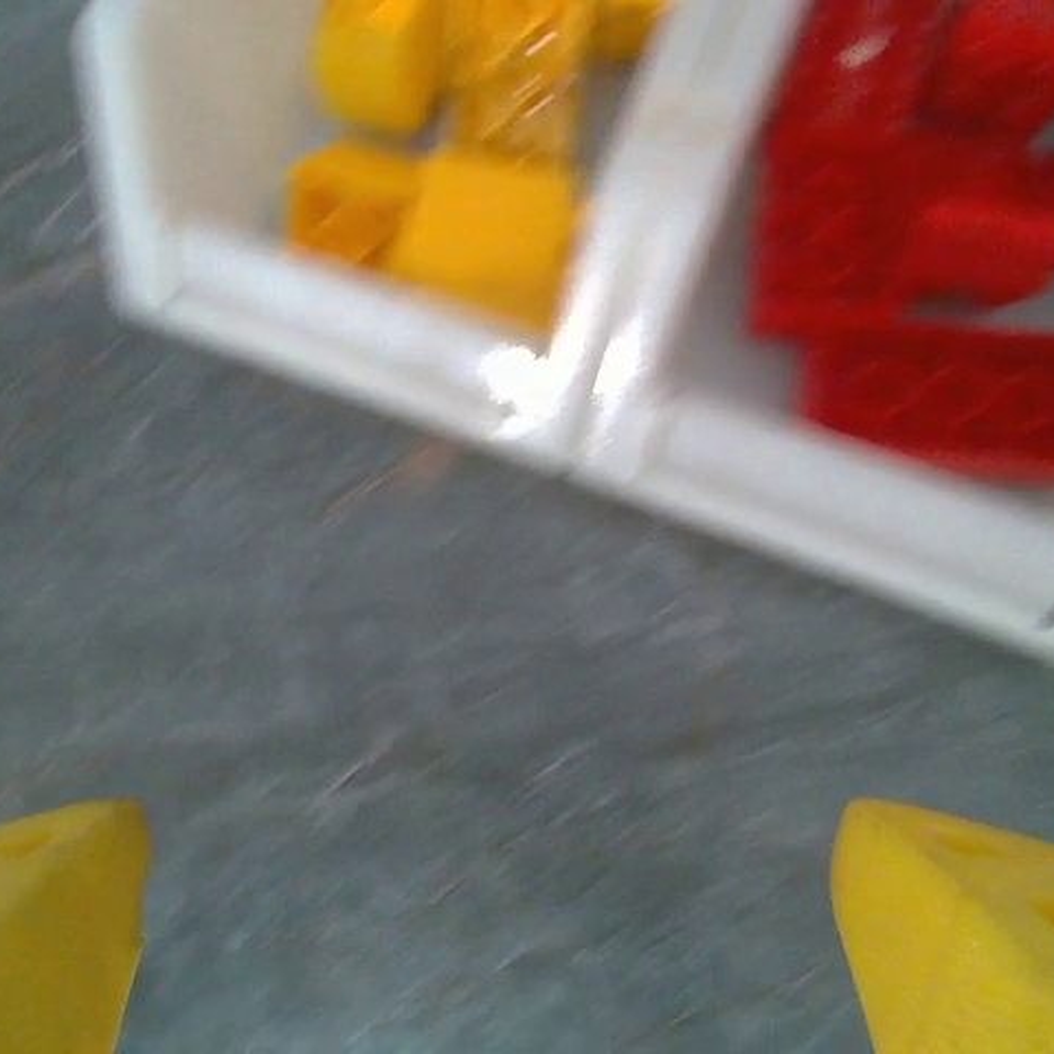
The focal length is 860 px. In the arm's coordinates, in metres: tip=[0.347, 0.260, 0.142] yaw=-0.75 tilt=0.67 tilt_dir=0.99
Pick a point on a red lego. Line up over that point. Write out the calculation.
Red lego: at (1004, 407)
Going straight down, the gripper lands at: (556, 761)
Error right in the image: about 0.103 m
Error up in the image: about 0.080 m
Image right, in the arm's axes = (cos(yaw), sin(yaw)) = (cos(-0.75), sin(-0.75)) = (0.732, -0.682)
Image up, in the arm's axes = (-sin(yaw), cos(yaw)) = (0.682, 0.732)
Move = error right * image right + error up * image up = 0.103 * (0.732, -0.682) + 0.080 * (0.682, 0.732) = (0.130, -0.012) m
New position = tip + move = (0.347, 0.260) + (0.130, -0.012) = (0.477, 0.248) m
Distance to move = sqrt(0.130^2 + (-0.012)^2) = 0.131 m
Lined up before the move (within 0.02 m)? 0.131 >= 0.02, so no
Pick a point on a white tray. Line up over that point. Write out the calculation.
White tray: at (653, 400)
Going straight down, the gripper lands at: (556, 761)
Error right in the image: about 0.024 m
Error up in the image: about 0.074 m
Image right, in the arm's axes = (cos(yaw), sin(yaw)) = (cos(-0.75), sin(-0.75)) = (0.732, -0.682)
Image up, in the arm's axes = (-sin(yaw), cos(yaw)) = (0.682, 0.732)
Move = error right * image right + error up * image up = 0.024 * (0.732, -0.682) + 0.074 * (0.682, 0.732) = (0.068, 0.038) m
New position = tip + move = (0.347, 0.260) + (0.068, 0.038) = (0.415, 0.298) m
Distance to move = sqrt(0.068^2 + 0.038^2) = 0.078 m
Lined up before the move (within 0.02 m)? 0.078 >= 0.02, so no
